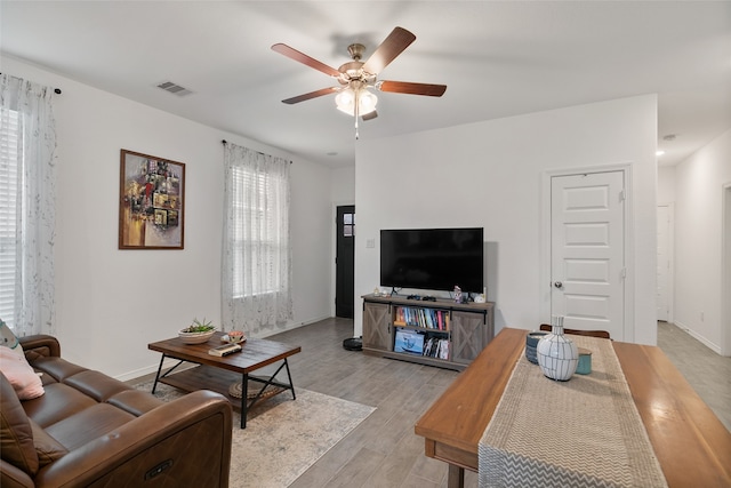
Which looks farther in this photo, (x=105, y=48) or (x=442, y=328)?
(x=442, y=328)

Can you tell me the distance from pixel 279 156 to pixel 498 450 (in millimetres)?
5010

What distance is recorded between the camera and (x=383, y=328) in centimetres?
411

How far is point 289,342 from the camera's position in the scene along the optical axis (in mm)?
4734

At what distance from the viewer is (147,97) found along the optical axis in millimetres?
3391

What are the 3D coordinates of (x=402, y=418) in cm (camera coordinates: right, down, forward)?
(28, 132, 263)

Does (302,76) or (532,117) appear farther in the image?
(532,117)

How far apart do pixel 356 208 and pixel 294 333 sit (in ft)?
6.94

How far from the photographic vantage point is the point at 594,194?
3.46 metres

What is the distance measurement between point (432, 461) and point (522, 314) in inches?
84.8

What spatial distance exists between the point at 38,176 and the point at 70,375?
167 cm

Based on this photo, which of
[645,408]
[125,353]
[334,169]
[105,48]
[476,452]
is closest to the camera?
[476,452]

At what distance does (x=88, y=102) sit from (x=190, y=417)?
10.4 feet

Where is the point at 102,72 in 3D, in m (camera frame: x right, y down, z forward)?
(-2.18, -1.42, 2.88)

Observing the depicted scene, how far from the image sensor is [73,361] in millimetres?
3027

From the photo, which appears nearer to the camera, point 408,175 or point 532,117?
point 532,117

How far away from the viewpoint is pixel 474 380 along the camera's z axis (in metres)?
1.42

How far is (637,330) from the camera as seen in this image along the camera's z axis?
129 inches

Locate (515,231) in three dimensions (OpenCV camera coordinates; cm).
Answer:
(165, -14, 381)

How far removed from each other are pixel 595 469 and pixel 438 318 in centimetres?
302

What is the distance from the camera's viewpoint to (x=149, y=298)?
3.62 m

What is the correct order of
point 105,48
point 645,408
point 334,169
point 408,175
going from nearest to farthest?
point 645,408, point 105,48, point 408,175, point 334,169

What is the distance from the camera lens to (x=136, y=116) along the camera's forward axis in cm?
350
